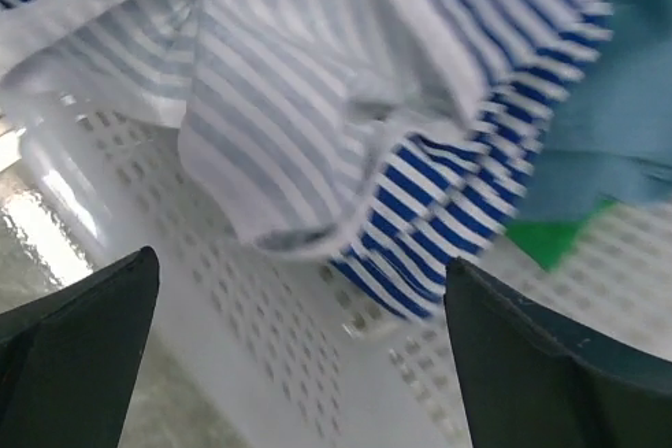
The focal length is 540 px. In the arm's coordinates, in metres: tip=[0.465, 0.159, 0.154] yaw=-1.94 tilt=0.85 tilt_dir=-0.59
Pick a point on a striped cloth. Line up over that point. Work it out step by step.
Striped cloth: at (372, 76)
Going straight down, the gripper lands at: (270, 241)
Gap right in the picture ≈ 0.037 m
Gap up in the picture ≈ 0.064 m
Picture right, in the arm's axes = (cos(yaw), sin(yaw)) = (cos(-1.94), sin(-1.94)) = (-0.361, -0.933)
Picture up, in the arm's axes = (-sin(yaw), cos(yaw)) = (0.933, -0.361)
Move = gap right * picture right + gap up * picture up = 0.037 * (-0.361, -0.933) + 0.064 * (0.933, -0.361) = (0.046, -0.058) m
Target = tip + move = (0.465, 0.159) + (0.046, -0.058) = (0.511, 0.101) m
Distance to move = sqrt(0.046^2 + (-0.058)^2) = 0.074 m
Lined up before moving (within 0.02 m)? 0.074 >= 0.02, so no
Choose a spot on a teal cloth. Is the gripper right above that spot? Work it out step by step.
Teal cloth: at (661, 114)
Going straight down, the gripper lands at: (270, 241)
Gap right in the picture ≈ 0.181 m
Gap up in the picture ≈ 0.056 m
Picture right, in the arm's axes = (cos(yaw), sin(yaw)) = (cos(-1.94), sin(-1.94)) = (-0.361, -0.933)
Picture up, in the arm's axes = (-sin(yaw), cos(yaw)) = (0.933, -0.361)
Move = gap right * picture right + gap up * picture up = 0.181 * (-0.361, -0.933) + 0.056 * (0.933, -0.361) = (-0.013, -0.189) m
Target = tip + move = (0.465, 0.159) + (-0.013, -0.189) = (0.452, -0.030) m
Distance to move = sqrt((-0.013)^2 + (-0.189)^2) = 0.189 m
Lined up (within 0.02 m)? 0.189 >= 0.02, so no
